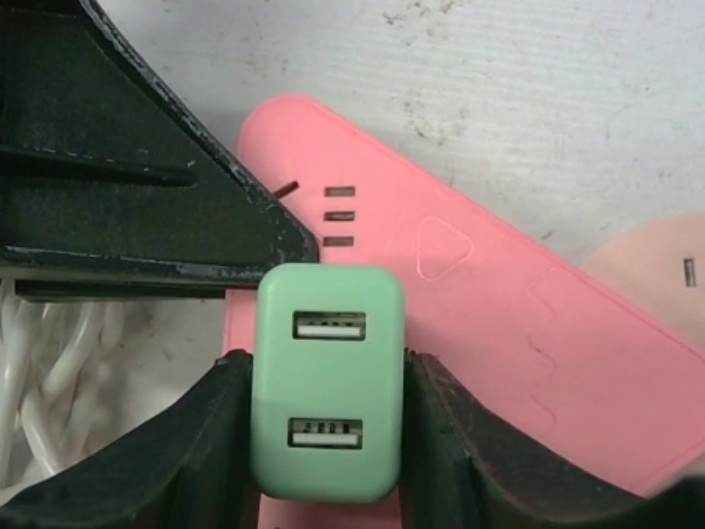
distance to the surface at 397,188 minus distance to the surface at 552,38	-70 millimetres
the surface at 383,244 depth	164 millimetres
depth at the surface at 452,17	247 millimetres
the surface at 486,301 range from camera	156 millimetres
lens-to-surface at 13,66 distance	148 millimetres
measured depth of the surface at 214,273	153 millimetres
